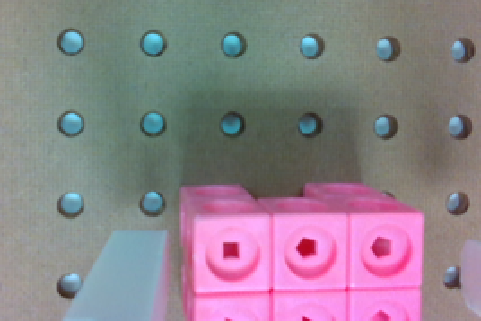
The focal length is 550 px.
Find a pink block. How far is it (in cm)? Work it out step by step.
Position in the image: (311, 253)
Opposite edges: (303, 198), (303, 289)
Apparent size = 289 - 198 = 91 px
Actual size ≈ 2.6 cm
Distance = focal length × actual size / apparent size = 550 × 2.6 / 91 = 15.7 cm
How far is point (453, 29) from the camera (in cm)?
18.2
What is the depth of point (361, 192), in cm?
16.6
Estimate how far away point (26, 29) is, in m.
0.168
